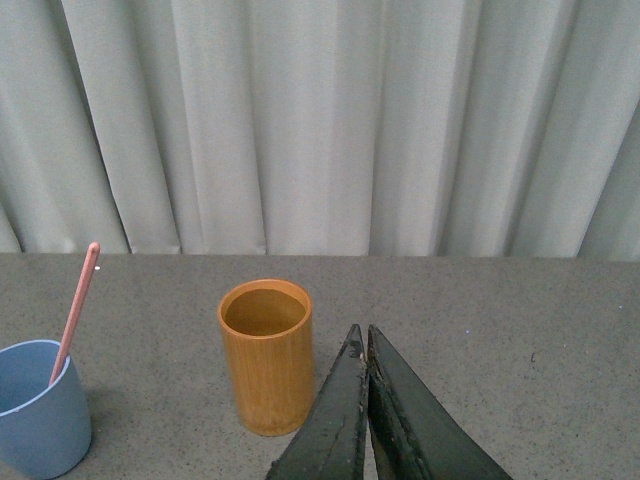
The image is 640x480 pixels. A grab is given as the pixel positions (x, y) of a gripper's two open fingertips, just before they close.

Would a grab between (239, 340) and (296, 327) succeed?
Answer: No

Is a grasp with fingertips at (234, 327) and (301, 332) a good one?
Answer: No

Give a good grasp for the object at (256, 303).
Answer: [[216, 336], [316, 325]]

